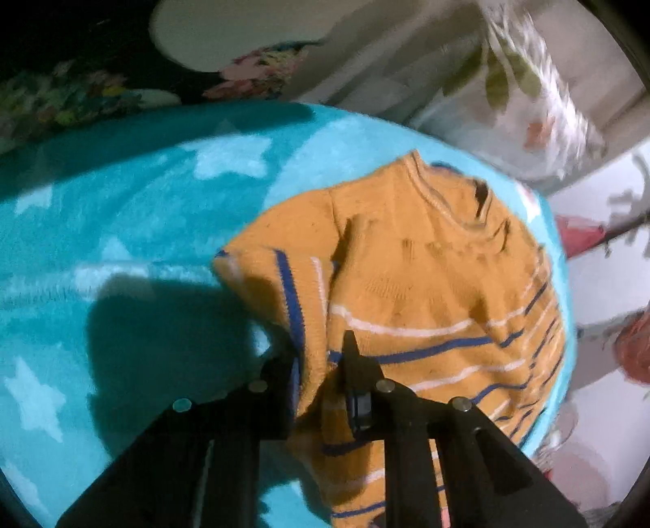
Is there an orange striped sweater in view? Yes or no?

Yes.

7 inches — is the turquoise star blanket seen at (122, 228) closer than that to the camera? Yes or no? It may not be in the frame, in which case answer "skip".

Yes.

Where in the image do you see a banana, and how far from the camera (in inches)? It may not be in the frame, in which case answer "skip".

skip

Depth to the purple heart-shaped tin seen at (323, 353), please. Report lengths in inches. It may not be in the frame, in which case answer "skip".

skip

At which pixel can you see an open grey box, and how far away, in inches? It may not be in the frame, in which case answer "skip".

skip

